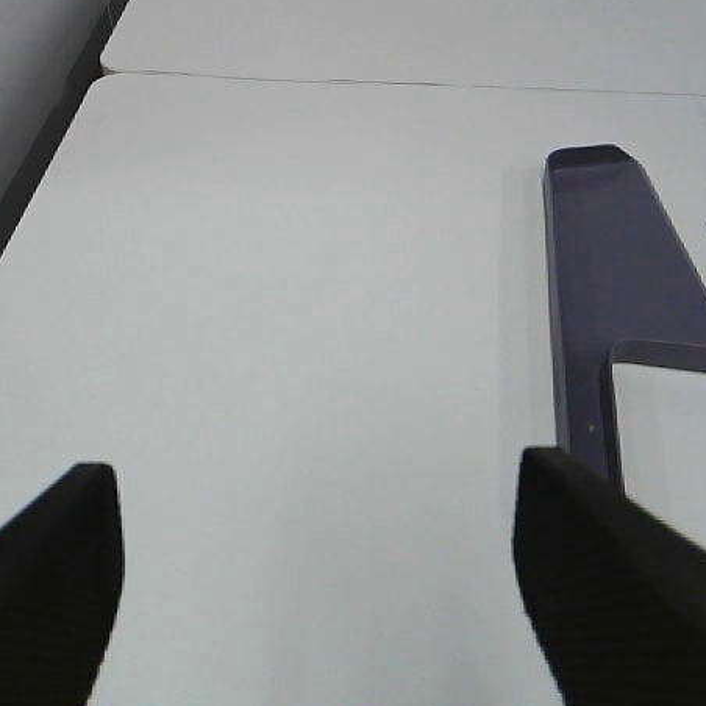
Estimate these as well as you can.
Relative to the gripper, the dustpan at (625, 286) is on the right.
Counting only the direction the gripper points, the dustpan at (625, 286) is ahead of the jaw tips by 14.1 in.
